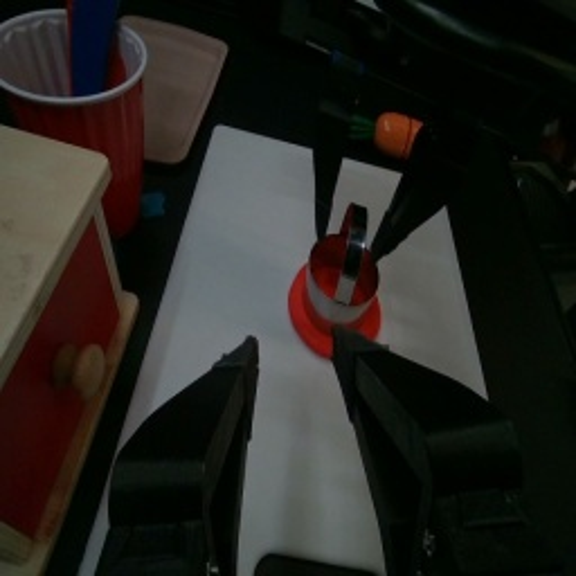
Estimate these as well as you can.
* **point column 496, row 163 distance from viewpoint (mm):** 461
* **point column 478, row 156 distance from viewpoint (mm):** 462
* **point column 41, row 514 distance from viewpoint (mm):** 188
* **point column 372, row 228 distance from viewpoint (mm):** 358
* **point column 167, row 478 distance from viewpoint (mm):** 70
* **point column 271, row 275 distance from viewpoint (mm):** 306
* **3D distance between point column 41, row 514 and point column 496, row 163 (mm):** 537
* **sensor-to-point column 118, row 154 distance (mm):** 244
